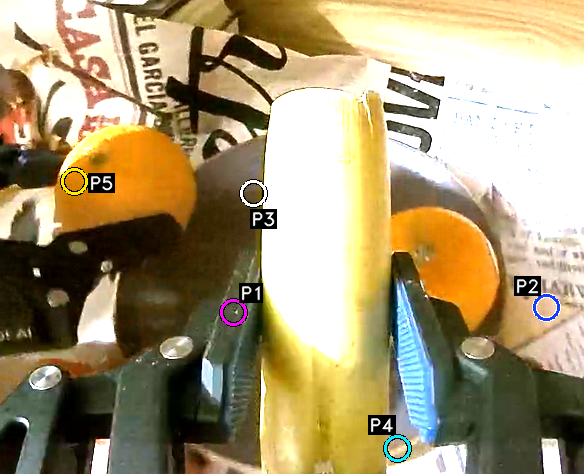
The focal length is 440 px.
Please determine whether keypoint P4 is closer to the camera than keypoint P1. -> No.
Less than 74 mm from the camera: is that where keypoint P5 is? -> No.
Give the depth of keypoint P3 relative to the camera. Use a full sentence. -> Seen from the camera, keypoint P3 lies at a depth of 258 mm.
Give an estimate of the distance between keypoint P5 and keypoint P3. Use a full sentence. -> The actual distance between keypoint P5 and keypoint P3 is close to 113 mm.
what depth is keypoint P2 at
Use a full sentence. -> Measured from the camera, keypoint P2 is 191 mm away.
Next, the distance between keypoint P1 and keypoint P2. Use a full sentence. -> In the real scene, keypoint P1 and keypoint P2 are separated by 171 mm, point to point.
